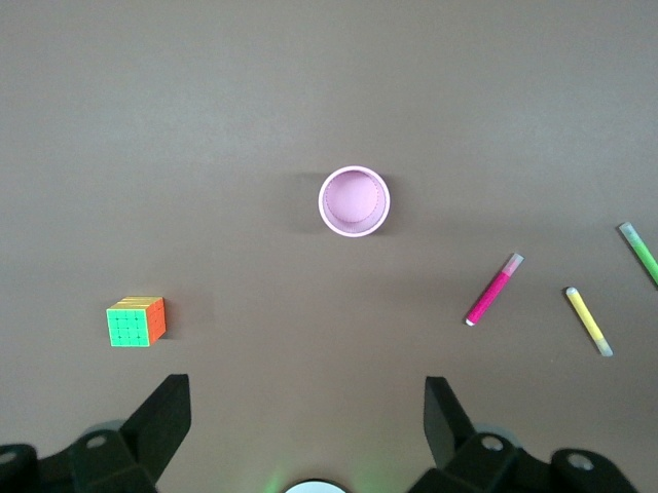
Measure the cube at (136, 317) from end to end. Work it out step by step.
True span ≈ 7.7 cm
Edge pixels: (136, 297), (136, 346)
Span in pixels = 346 - 297 = 49 px
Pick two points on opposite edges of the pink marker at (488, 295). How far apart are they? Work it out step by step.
True span ≈ 13.5 cm
Edge pixels: (467, 324), (520, 254)
Span in pixels = sqrt((520 - 467)^2 + (324 - 254)^2) = 88 px
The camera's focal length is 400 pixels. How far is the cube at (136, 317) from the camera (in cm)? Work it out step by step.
Distance = focal length * true span / span in pixels = 400 * 7.7 / 49 = 62.9 cm
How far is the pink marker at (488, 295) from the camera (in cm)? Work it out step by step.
Distance = focal length * true span / span in pixels = 400 * 13.5 / 88 = 61.4 cm
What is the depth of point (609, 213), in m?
0.596
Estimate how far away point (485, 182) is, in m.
0.592
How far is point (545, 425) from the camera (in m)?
0.669
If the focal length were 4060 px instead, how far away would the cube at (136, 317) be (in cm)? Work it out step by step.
Distance = focal length * true span / span in pixels = 4060 * 7.7 / 49 = 638.0 cm
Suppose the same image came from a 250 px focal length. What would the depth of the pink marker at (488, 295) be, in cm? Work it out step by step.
Distance = focal length * true span / span in pixels = 250 * 13.5 / 88 = 38.4 cm
